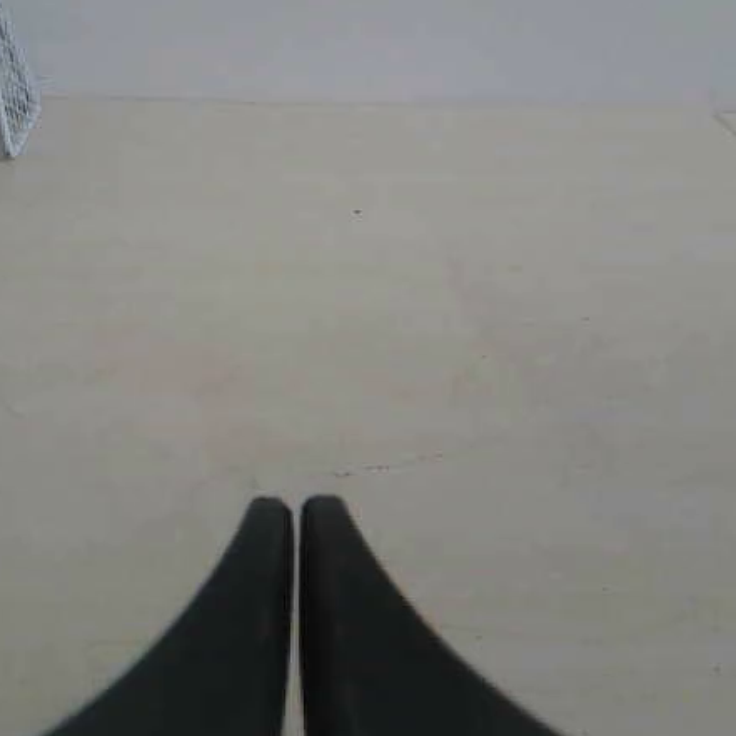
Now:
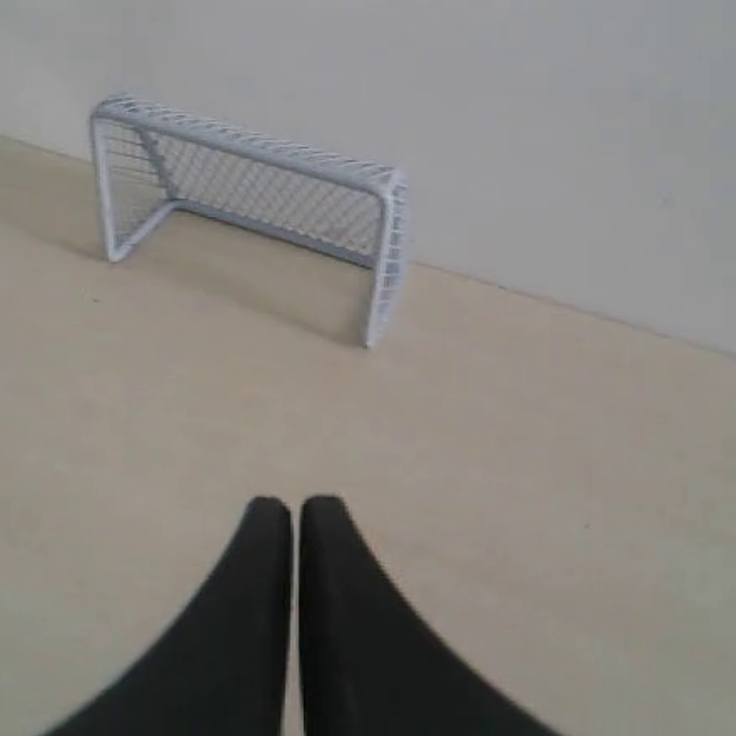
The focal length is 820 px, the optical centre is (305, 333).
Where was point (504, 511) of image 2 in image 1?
[162, 230]
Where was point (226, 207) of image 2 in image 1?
out of view
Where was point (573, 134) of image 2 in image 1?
out of view
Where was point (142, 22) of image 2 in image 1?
out of view
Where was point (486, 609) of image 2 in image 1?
[155, 290]
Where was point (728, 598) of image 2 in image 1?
[356, 235]
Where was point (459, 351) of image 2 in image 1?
[104, 144]
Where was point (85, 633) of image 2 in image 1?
out of view
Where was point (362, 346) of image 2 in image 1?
[6, 156]
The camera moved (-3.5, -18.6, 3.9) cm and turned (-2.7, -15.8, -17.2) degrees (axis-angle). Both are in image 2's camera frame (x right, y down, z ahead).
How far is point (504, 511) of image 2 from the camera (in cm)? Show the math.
Match in image 1: (162, 230)
Lens distortion: small
Corrected for the turn = (162, 230) rotated by (2.7, 15.8, 17.2) degrees = (429, 187)
Shift in y = 187 - 511 = -324 px
Pixels from centre = 187 - 333 = -146 px
Depth = (focal length × move down - pixels from centre × move ahead) / shift = (820 × (-18.6) - (-146) × 3.9) / (-324) = (-15252 - (-569.4)) / (-324) = -14682.6 / (-324) = 45.3 cm
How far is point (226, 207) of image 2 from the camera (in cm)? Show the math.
Match in image 1: out of view, so can't triangulate
Estimated depth ≈ 63.3 cm
